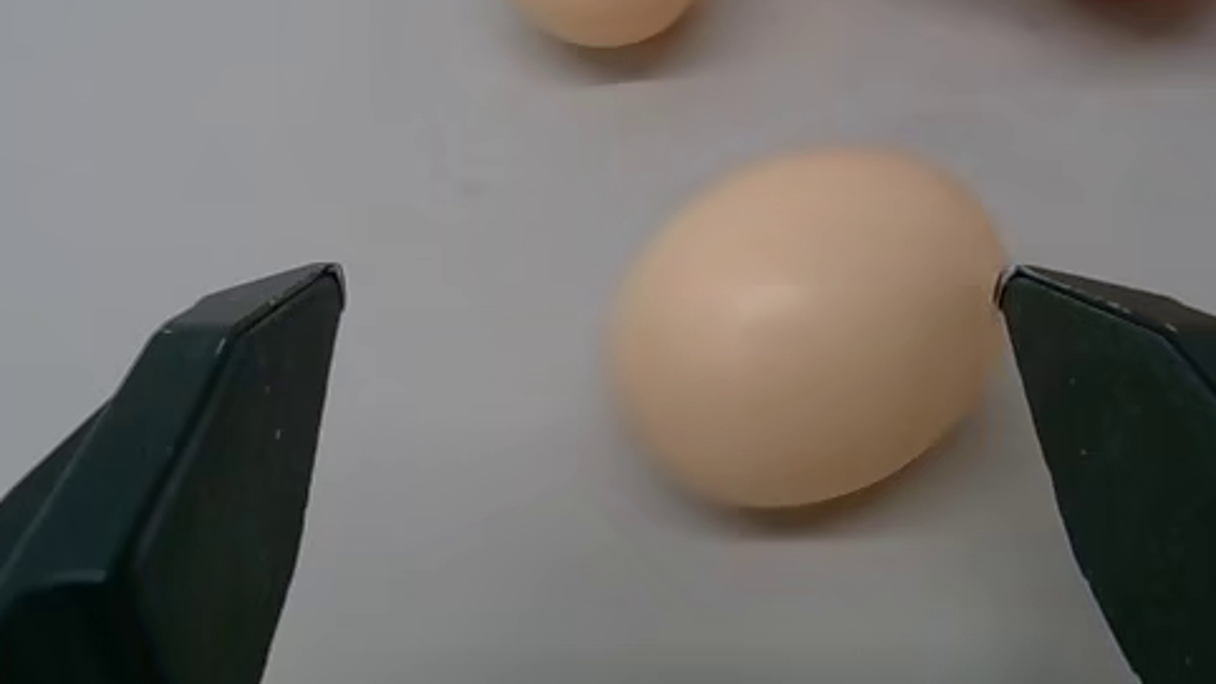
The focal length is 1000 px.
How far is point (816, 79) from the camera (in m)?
0.16
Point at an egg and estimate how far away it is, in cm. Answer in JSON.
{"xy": [811, 331], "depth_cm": 10.0}
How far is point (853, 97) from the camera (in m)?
0.16
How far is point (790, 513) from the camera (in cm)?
11.6
